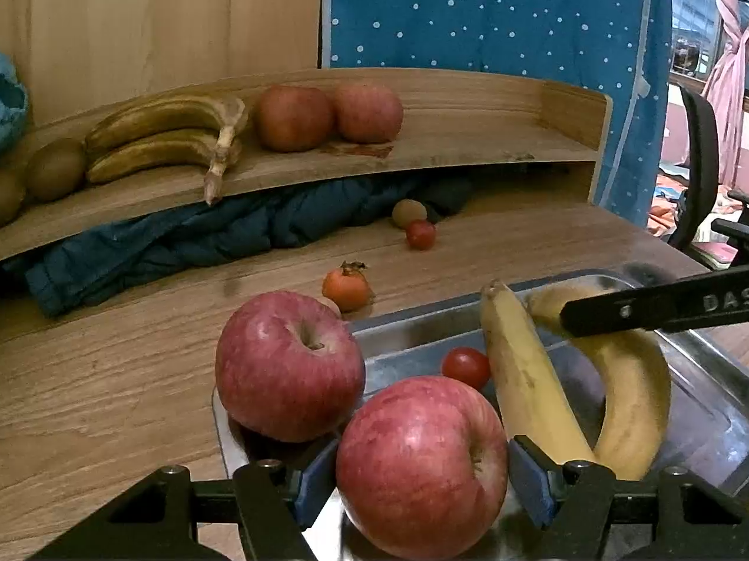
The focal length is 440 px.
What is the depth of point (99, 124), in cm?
26.3
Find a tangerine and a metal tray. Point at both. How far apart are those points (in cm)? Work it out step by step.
Tangerine: at (348, 289), depth ≈ 27.1 cm
Metal tray: at (732, 404), depth ≈ 23.2 cm
Offset across the image ≈ 25.7 cm
Depth offset = 27.1 − 23.2 = 3.9 cm
Distance = √(offset across the image² + depth offset²) = √(25.7² + 3.9²) = 26.0 cm
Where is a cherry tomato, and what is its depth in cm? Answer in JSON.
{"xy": [466, 367], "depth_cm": 22.2}
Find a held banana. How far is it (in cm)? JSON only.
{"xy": [632, 404], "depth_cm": 17.2}
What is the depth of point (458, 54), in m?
0.441
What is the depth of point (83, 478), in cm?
15.9
